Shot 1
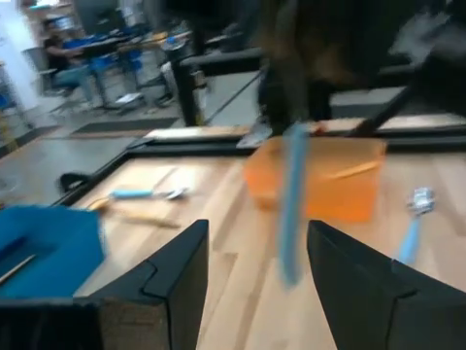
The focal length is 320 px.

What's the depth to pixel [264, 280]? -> ~35.9 centimeters
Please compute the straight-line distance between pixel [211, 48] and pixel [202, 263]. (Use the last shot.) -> ~105.7 centimeters
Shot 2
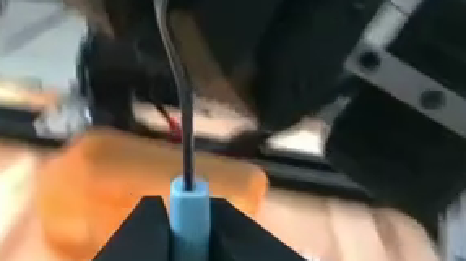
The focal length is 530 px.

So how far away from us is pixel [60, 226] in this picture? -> ~42.8 centimeters
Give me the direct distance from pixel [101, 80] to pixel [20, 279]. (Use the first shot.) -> ~464.1 centimeters
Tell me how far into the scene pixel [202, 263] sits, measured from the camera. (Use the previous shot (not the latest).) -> ~8.8 centimeters
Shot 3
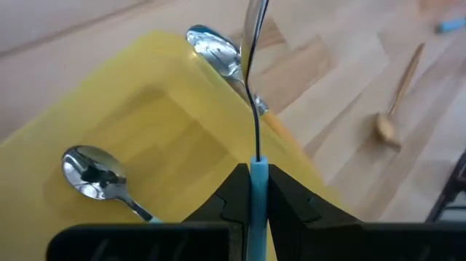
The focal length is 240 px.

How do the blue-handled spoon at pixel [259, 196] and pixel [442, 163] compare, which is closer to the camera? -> the blue-handled spoon at pixel [259, 196]
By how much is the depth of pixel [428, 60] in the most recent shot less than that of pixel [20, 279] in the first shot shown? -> 7.7 centimeters
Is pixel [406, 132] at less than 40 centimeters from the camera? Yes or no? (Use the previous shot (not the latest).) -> yes
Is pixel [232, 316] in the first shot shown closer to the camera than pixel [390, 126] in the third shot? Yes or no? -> no
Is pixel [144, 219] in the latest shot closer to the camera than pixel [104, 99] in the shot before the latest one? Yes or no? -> yes
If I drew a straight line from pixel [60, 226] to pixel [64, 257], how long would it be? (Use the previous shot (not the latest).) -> ~3.0 centimeters
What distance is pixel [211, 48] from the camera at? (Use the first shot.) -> ~104.4 centimeters
